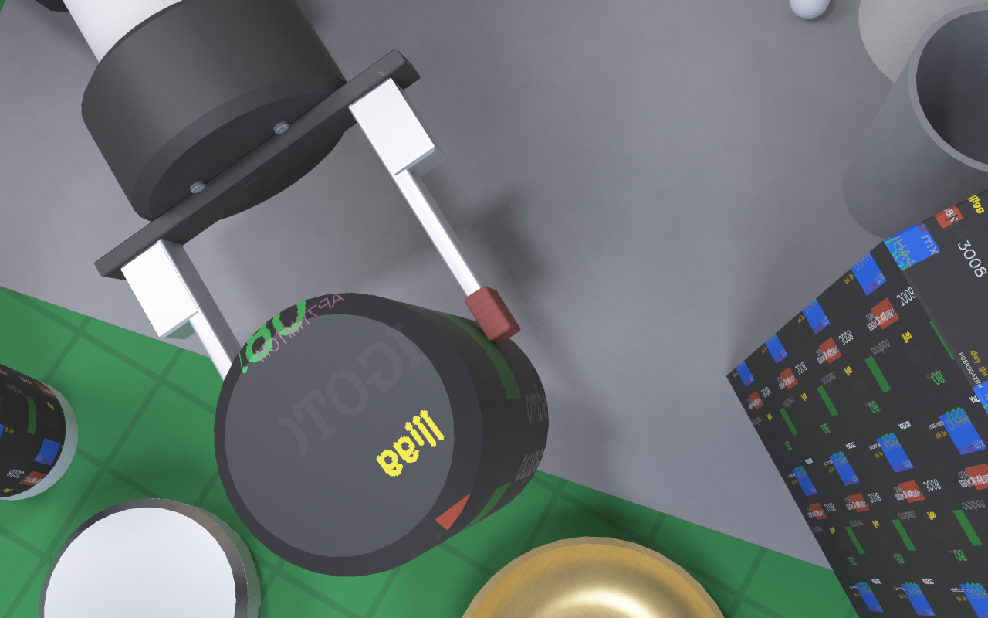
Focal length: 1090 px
Which has the larger distance to the camera, the cup near (905, 143) or the jar near (373, 431)? -> cup
Which has the larger distance to the camera, the spot at pixel (222, 495) or the spot at pixel (867, 530)? -> spot at pixel (222, 495)
Which has the larger distance to the camera, the spot at pixel (702, 78) or the spot at pixel (249, 477)? -> spot at pixel (702, 78)
Which has the larger distance to the camera, the spot at pixel (8, 398) or the spot at pixel (893, 451)? -> spot at pixel (8, 398)
